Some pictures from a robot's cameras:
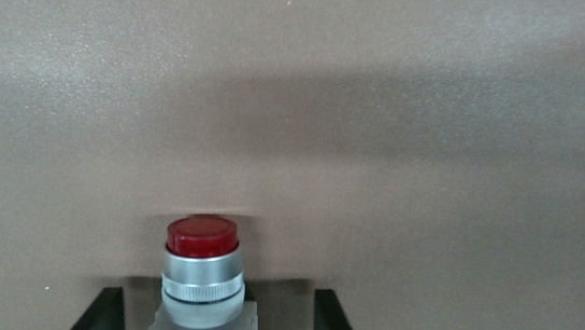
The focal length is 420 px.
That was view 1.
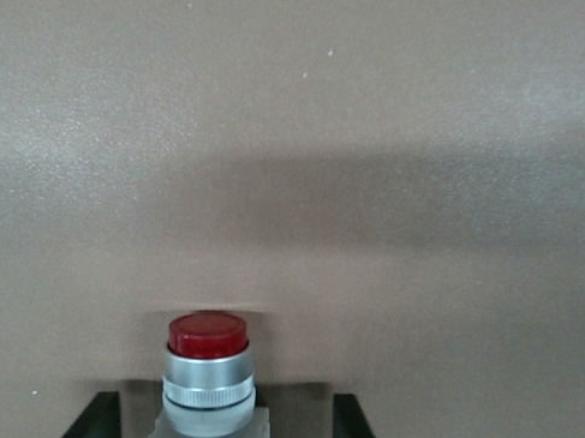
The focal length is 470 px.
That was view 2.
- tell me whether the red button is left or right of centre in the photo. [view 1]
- left
